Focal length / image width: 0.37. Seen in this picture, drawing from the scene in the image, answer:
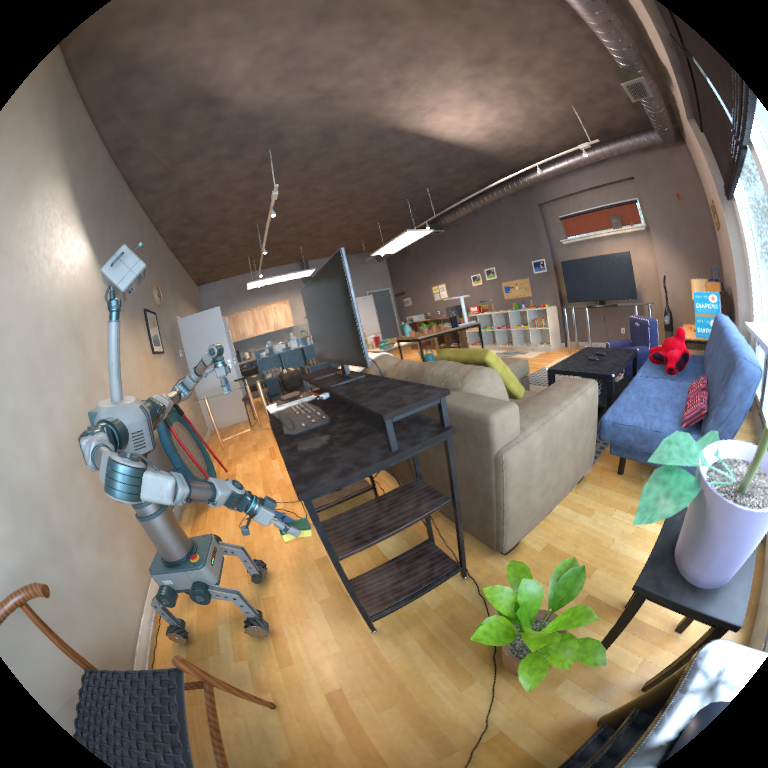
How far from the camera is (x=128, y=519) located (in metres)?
1.05

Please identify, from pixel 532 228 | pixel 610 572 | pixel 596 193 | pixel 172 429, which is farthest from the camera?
pixel 532 228

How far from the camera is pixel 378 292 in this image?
8.95 m

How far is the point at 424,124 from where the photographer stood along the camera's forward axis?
231.7 centimetres

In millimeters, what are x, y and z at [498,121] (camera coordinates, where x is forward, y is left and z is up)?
(2217, -1408, 3228)

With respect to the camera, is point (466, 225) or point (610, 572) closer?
point (610, 572)

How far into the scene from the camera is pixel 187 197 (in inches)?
96.91

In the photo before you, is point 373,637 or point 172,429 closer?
point 373,637

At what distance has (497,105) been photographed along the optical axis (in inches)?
74.41

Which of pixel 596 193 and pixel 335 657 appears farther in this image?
pixel 596 193

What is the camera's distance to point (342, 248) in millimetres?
877

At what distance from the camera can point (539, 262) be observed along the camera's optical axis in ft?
14.20

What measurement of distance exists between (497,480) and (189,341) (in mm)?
4778

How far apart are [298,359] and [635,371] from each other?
5782mm

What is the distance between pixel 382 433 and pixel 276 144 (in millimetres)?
3288

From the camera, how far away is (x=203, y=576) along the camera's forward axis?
2.533 ft

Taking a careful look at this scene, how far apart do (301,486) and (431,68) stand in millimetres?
3195

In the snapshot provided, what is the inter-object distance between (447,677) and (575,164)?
542.4 centimetres

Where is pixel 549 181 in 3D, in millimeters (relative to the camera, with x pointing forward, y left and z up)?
(3426, -2855, 3493)

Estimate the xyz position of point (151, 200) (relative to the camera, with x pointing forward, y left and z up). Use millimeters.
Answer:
(2101, 2833, 2236)

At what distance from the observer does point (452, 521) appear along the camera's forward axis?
125.9 centimetres

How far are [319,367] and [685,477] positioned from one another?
20.239ft

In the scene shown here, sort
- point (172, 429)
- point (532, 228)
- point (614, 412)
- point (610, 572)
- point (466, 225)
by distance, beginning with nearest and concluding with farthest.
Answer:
point (610, 572) → point (614, 412) → point (172, 429) → point (532, 228) → point (466, 225)
